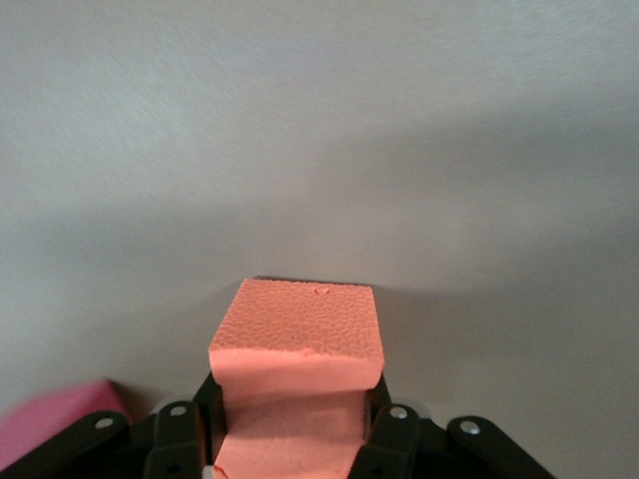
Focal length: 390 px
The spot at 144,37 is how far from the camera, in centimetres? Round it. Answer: 16 cm
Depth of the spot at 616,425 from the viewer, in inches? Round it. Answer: 8 in
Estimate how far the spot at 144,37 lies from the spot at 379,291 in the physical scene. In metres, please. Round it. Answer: 0.15 m
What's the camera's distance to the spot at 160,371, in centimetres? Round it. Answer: 21 cm
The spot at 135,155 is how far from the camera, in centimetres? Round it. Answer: 17 cm
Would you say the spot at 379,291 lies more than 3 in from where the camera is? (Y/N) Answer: Y
